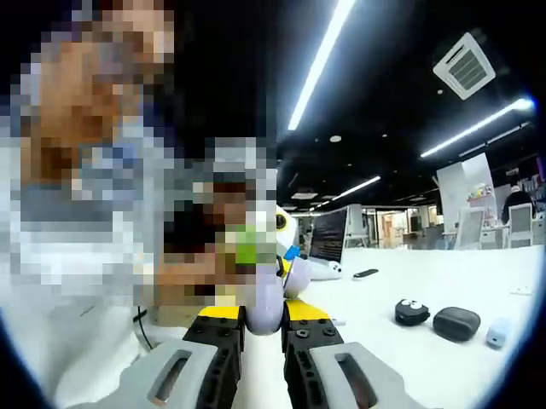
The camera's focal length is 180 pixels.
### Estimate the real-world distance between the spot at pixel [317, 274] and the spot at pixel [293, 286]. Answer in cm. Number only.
52.7

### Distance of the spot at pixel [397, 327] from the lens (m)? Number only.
0.187

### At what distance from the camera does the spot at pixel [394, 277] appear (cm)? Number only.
45.4

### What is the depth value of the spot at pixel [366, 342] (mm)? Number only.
179

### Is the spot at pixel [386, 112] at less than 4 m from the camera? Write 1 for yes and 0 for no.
1

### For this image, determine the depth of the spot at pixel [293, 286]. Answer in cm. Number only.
10.2

